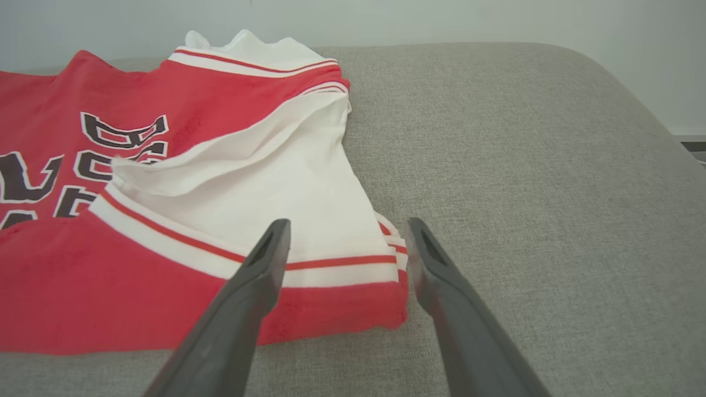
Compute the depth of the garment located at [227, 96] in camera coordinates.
About 8.9 in.
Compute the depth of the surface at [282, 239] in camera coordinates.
About 3.7 in.
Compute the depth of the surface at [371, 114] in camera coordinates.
About 8.8 in.
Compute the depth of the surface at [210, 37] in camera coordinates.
About 16.8 in.
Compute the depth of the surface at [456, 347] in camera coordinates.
About 2.6 in.
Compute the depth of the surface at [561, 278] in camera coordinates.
About 6.1 in.
